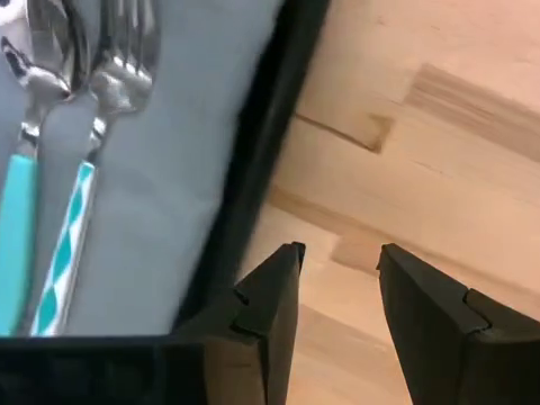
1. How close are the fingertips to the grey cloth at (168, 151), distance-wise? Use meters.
0.112
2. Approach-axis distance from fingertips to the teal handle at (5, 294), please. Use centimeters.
7.5
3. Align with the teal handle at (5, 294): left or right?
left
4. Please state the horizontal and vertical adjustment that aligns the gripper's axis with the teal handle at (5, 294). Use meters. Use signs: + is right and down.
[-0.182, 0.062]
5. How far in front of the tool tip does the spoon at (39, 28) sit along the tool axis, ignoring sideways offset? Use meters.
0.081
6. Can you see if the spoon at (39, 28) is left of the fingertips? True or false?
True.
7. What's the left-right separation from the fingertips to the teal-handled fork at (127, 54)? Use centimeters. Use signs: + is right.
-9.3
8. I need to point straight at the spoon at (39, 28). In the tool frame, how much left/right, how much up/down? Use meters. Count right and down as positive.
[-0.131, -0.072]
